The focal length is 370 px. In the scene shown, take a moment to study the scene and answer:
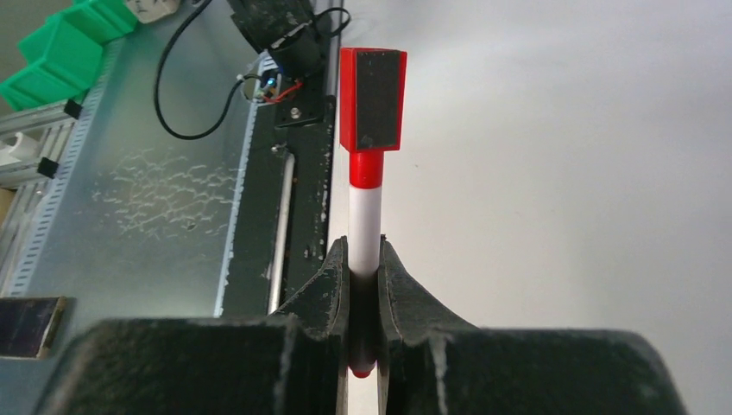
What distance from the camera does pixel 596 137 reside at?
14.44 inches

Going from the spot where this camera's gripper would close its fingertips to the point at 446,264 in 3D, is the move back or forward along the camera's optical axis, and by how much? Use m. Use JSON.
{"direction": "forward", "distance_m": 0.212}

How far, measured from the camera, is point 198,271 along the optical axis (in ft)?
1.458

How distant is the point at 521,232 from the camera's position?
0.352 metres

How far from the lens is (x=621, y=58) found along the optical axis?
0.392m

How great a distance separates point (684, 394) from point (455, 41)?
421mm

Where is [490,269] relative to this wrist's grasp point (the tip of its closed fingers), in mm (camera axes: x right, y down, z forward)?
(115, 41, 198)

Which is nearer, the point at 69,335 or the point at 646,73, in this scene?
the point at 646,73

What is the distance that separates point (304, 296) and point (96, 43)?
34.53 inches

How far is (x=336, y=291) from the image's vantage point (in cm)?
9.4

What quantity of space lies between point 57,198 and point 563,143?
729 millimetres

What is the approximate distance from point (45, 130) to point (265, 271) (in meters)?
0.592

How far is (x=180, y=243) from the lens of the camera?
1.545 ft

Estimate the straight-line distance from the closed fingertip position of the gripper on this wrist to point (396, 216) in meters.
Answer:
0.251

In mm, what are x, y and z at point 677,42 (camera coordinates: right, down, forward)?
(318, -170, 381)

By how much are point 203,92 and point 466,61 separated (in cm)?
40.2

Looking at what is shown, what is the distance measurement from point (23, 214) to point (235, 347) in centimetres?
78.9

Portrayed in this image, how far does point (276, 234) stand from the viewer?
0.431m

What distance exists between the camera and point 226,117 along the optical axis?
542 millimetres

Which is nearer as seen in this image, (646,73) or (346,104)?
(346,104)

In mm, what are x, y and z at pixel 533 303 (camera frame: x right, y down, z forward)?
(144, 84, 324)

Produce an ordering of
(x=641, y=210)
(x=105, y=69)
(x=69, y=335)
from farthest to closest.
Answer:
(x=105, y=69) > (x=69, y=335) > (x=641, y=210)

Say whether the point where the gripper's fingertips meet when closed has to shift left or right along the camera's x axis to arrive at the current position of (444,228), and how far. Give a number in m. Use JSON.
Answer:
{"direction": "right", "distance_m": 0.078}

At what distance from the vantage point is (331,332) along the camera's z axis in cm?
6.8

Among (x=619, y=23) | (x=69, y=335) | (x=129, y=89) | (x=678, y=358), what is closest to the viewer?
(x=678, y=358)

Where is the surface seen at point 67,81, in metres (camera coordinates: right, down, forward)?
(-0.540, -0.225, 0.659)

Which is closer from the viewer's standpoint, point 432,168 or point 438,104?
point 432,168
